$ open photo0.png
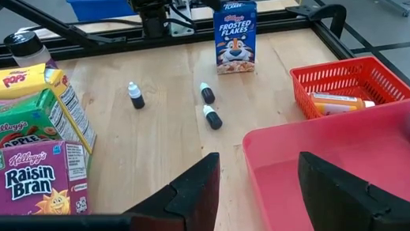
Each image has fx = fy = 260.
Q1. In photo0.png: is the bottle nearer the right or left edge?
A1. Left

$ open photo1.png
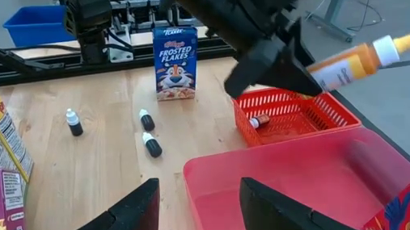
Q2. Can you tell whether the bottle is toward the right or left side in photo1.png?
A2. Right

